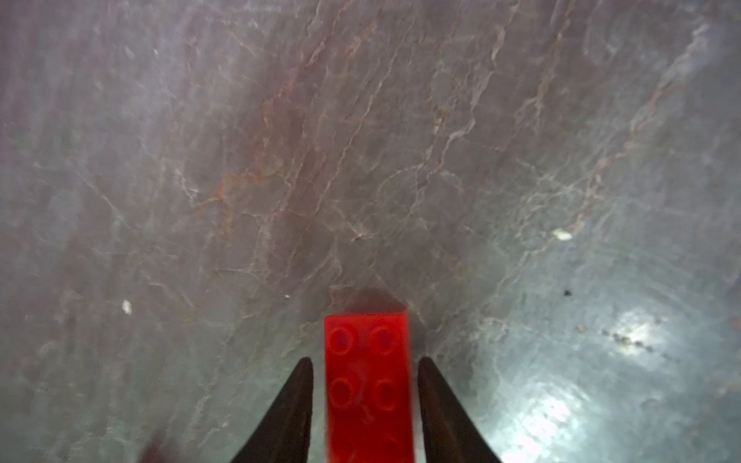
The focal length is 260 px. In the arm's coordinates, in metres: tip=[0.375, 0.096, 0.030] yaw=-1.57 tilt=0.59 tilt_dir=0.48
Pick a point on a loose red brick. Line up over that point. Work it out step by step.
Loose red brick: pixel (367, 385)
Where the gripper would land: (367, 374)
Gap right in the picture ≈ 0.001 m
Gap up in the picture ≈ -0.002 m
Picture right, in the arm's axes = (cos(yaw), sin(yaw)) = (cos(-1.57), sin(-1.57)) = (0.001, -1.000)
Picture up, in the arm's axes = (-sin(yaw), cos(yaw)) = (1.000, 0.001)
Move = gap right × picture right + gap up × picture up = 0.001 × (0.001, -1.000) + (-0.002) × (1.000, 0.001) = (-0.002, -0.001) m
Target = tip + move = (0.375, 0.096) + (-0.002, -0.001) = (0.373, 0.095) m
Distance to move = √((-0.002)² + (-0.001)²) = 0.002 m
Already lined up (within 0.02 m)? 0.002 < 0.02, so yes
